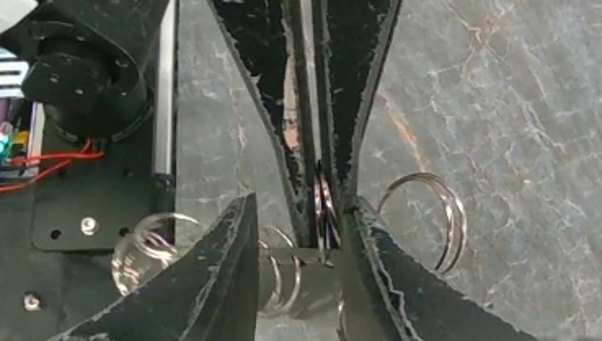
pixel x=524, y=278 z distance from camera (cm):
43.7
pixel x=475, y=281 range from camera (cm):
43.4
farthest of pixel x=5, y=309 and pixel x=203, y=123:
pixel x=203, y=123
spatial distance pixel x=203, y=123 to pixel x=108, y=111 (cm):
7.6
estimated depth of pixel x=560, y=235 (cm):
45.1
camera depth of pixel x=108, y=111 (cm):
40.9
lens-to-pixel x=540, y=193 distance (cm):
46.3
